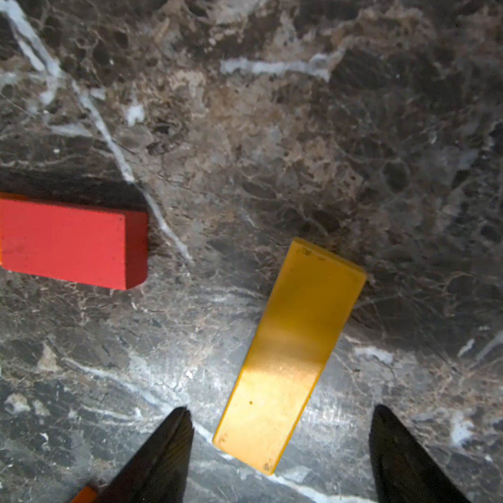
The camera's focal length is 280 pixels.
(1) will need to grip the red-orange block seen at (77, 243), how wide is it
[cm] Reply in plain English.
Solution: To grasp the red-orange block seen at (77, 243), the gripper must open about 3.0 cm.
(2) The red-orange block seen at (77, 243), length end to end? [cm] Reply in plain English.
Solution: The longest measurement of the red-orange block seen at (77, 243) is around 6.3 cm.
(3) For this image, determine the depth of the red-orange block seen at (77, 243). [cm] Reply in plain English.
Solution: Measured from the camera, the red-orange block seen at (77, 243) is 11.6 cm away.
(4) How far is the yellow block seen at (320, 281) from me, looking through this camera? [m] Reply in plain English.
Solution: The yellow block seen at (320, 281) has a depth from the camera of 0.103 m.
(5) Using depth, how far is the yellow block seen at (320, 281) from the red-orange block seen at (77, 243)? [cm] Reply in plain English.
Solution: The straight-line distance between the yellow block seen at (320, 281) and the red-orange block seen at (77, 243) is 10.0 cm.
